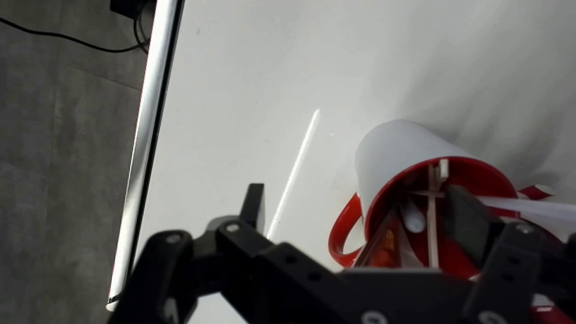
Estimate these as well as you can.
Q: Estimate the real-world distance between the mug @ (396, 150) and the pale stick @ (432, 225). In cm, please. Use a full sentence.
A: In the real scene, the mug @ (396, 150) and the pale stick @ (432, 225) are separated by 5.6 cm, point to point.
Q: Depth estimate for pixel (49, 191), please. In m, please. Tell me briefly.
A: The range from the camera to pixel (49, 191) is 1.466 m.
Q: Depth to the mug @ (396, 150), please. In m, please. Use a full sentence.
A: The distance from the camera to the mug @ (396, 150) is 0.211 m.
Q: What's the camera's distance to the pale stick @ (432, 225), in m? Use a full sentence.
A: In this image, the depth of the pale stick @ (432, 225) is roughly 0.219 m.
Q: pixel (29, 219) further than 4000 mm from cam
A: no
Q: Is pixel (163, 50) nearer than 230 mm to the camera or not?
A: no
